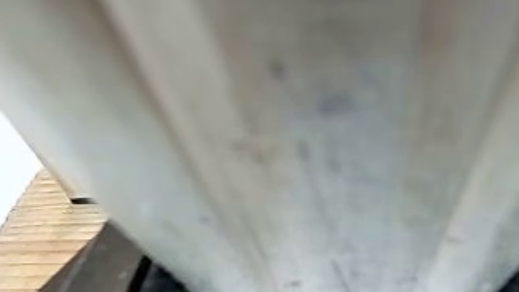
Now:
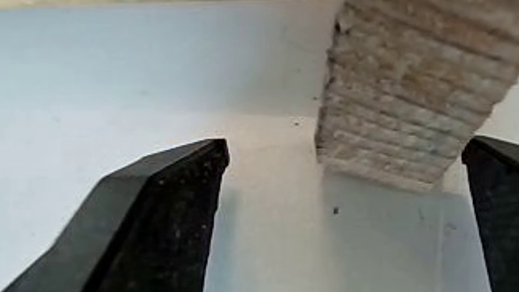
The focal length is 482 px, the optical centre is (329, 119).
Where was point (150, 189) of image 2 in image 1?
on the gripper
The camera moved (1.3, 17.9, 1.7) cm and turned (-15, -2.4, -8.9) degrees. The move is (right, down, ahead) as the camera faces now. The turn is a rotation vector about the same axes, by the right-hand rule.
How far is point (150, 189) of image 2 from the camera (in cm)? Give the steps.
Match in image 1: it moves with the camera, so can't triangulate
Depth by eye: about 7.0 cm
